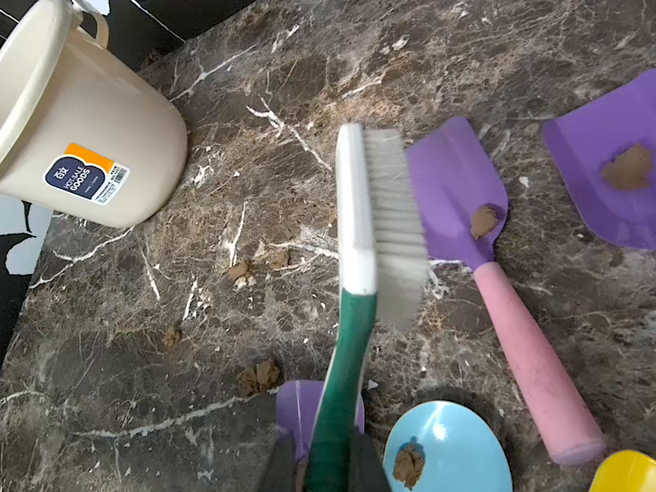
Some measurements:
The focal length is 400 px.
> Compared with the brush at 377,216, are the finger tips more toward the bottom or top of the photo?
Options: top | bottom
bottom
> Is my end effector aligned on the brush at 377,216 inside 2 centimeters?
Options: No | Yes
No
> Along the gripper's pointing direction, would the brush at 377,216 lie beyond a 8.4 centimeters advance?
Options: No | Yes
No
